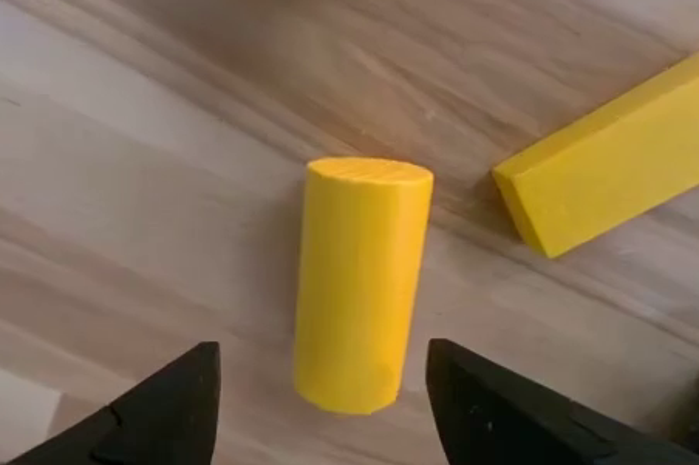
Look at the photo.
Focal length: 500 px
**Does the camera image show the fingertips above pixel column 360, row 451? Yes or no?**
Yes.

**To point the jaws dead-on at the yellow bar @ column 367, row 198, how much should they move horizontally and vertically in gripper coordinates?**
The gripper should go 0.007 metres to the right and 0.034 metres up.

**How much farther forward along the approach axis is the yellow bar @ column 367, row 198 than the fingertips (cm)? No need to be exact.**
1 centimetre.

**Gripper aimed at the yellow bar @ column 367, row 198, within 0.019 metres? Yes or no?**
No

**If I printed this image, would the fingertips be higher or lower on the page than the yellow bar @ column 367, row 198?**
The fingertips are lower in the image.

